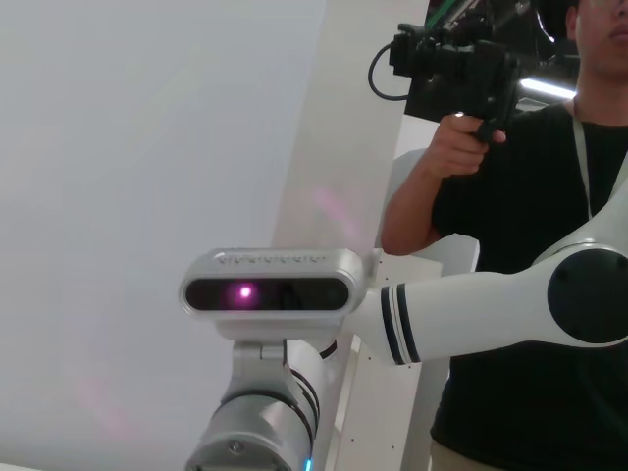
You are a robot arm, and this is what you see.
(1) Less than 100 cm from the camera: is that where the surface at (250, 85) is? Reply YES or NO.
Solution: YES
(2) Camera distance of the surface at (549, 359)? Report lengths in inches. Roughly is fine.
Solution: Measured from the camera, the surface at (549, 359) is 32 in away.
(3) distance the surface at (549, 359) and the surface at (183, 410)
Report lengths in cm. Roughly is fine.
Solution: From the surface at (549, 359) to the surface at (183, 410) it is 48 cm.
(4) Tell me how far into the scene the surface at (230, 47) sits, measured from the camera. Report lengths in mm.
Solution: Along the camera's viewing axis, the surface at (230, 47) is 703 mm out.
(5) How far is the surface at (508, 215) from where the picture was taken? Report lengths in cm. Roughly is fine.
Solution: The surface at (508, 215) has a depth from the camera of 85 cm.
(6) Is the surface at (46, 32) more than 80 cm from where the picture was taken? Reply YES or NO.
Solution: NO
